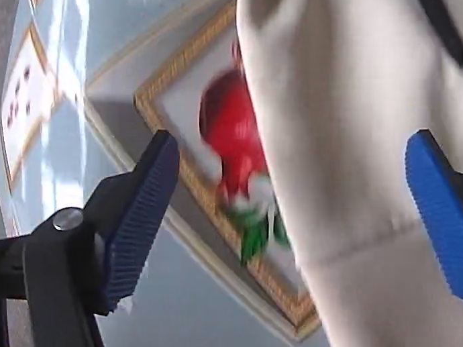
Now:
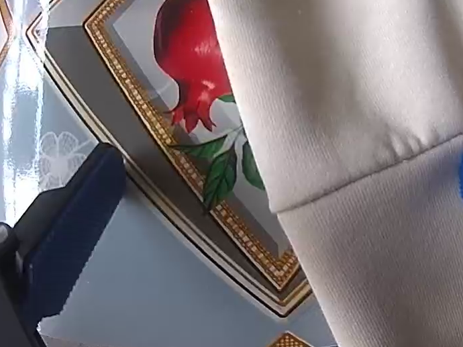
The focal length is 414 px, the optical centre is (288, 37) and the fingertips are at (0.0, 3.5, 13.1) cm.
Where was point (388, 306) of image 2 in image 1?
[379, 338]
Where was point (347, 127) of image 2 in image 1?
[357, 206]
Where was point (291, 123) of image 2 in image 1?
[315, 201]
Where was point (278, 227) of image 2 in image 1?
[299, 277]
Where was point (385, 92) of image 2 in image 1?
[387, 181]
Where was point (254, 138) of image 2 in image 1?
[285, 210]
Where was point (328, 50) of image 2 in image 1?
[344, 144]
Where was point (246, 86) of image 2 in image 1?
[280, 171]
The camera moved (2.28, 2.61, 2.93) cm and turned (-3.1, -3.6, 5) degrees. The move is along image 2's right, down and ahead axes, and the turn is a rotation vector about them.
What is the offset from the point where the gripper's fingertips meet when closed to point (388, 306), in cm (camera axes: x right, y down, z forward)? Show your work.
Same point in image 1: (379, 338)
Lens distortion: too large to triangulate
Depth by eye ≈ 9.5 cm
Right of the camera ≈ 2.8 cm
Down from the camera ≈ 7.5 cm
Offset = (right, down, depth) - fingertips = (2.8, 7.5, 9.5) - (0.0, 3.5, 13.1) = (2.8, 4.0, -3.6) cm
Between the fingers? no
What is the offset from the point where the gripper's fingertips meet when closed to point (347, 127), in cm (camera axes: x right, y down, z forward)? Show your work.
Same point in image 1: (357, 206)
Lens distortion: too large to triangulate
Depth by eye ≈ 11.1 cm
Right of the camera = (x - centre x) · depth / focal length = (347 - 288) · 11.1 / 414 = 1.6 cm
Down from the camera = (y - centre y) · depth / focal length = (127 - 37) · 11.1 / 414 = 2.4 cm
Offset = (right, down, depth) - fingertips = (1.6, 2.4, 11.1) - (0.0, 3.5, 13.1) = (1.6, -1.1, -2.0) cm
Between the fingers? maybe
